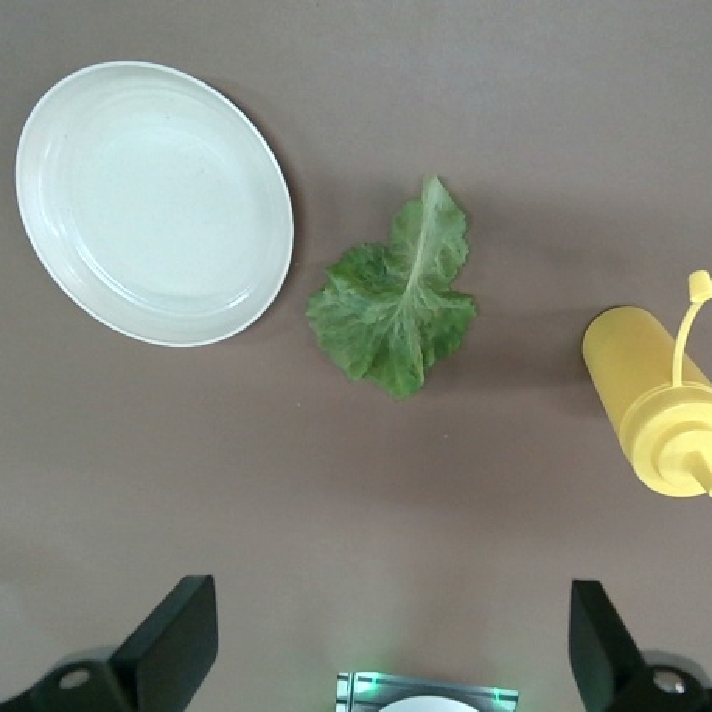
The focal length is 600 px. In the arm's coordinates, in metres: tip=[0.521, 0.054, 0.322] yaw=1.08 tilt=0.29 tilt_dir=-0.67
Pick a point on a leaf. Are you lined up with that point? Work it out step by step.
Leaf: pixel (389, 317)
Going straight down, the gripper lands at: (440, 294)
Gap right in the image ~ -0.039 m
Gap up in the image ~ -0.018 m
Image right, in the arm's axes = (cos(yaw), sin(yaw)) = (cos(1.08), sin(1.08)) = (0.471, 0.882)
Image up, in the arm's axes = (-sin(yaw), cos(yaw)) = (-0.882, 0.471)
Move = gap right * image right + gap up * image up = -0.039 * (0.471, 0.882) + (-0.018) * (-0.882, 0.471) = (-0.002, -0.043) m
Goal = tip + move = (0.521, 0.054) + (-0.002, -0.043) = (0.519, 0.011) m
Length of the move = sqrt((-0.002)**2 + (-0.043)**2) = 0.043 m
Lined up (within 0.02 m)? 0.043 >= 0.02, so no
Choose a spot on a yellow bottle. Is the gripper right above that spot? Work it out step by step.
Yellow bottle: pixel (678, 431)
Going straight down, the gripper lands at: (440, 294)
Gap right in the image ~ 0.131 m
Gap up in the image ~ -0.033 m
Image right, in the arm's axes = (cos(yaw), sin(yaw)) = (cos(1.08), sin(1.08)) = (0.471, 0.882)
Image up, in the arm's axes = (-sin(yaw), cos(yaw)) = (-0.882, 0.471)
Move = gap right * image right + gap up * image up = 0.131 * (0.471, 0.882) + (-0.033) * (-0.882, 0.471) = (0.091, 0.100) m
Goal = tip + move = (0.521, 0.054) + (0.091, 0.100) = (0.612, 0.154) m
Length of the move = sqrt(0.091**2 + 0.100**2) = 0.135 m
Lined up (within 0.02 m)? 0.135 >= 0.02, so no
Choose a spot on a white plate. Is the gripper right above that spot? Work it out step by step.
White plate: pixel (153, 198)
Going straight down, the gripper lands at: (440, 294)
Gap right in the image ~ -0.213 m
Gap up in the image ~ 0.070 m
Image right, in the arm's axes = (cos(yaw), sin(yaw)) = (cos(1.08), sin(1.08)) = (0.471, 0.882)
Image up, in the arm's axes = (-sin(yaw), cos(yaw)) = (-0.882, 0.471)
Move = gap right * image right + gap up * image up = -0.213 * (0.471, 0.882) + 0.070 * (-0.882, 0.471) = (-0.162, -0.155) m
Goal = tip + move = (0.521, 0.054) + (-0.162, -0.155) = (0.359, -0.101) m
Length of the move = sqrt((-0.162)**2 + (-0.155)**2) = 0.224 m
Lined up (within 0.02 m)? 0.224 >= 0.02, so no
